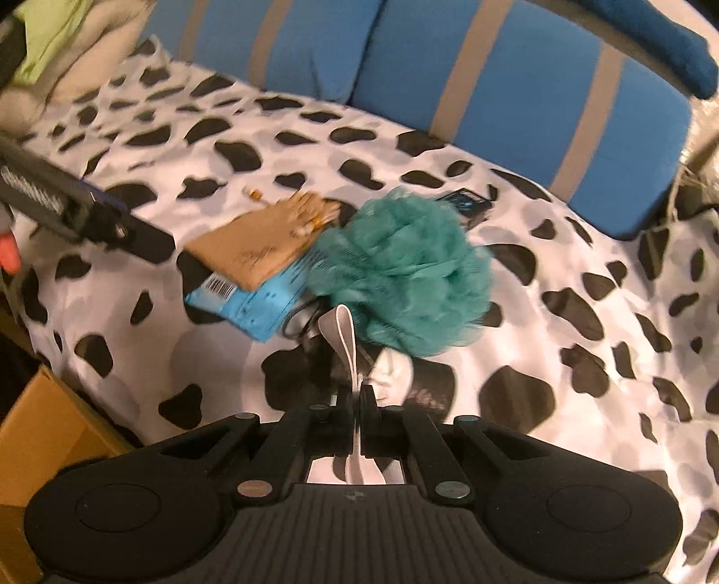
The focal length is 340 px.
Width-wise, the clustered teal loofah located at (413, 282) comes in at 5.2 in.
Of the cow-print duvet located at (595, 353) and the clustered teal loofah located at (413, 282), the one with the larger depth is the cow-print duvet.
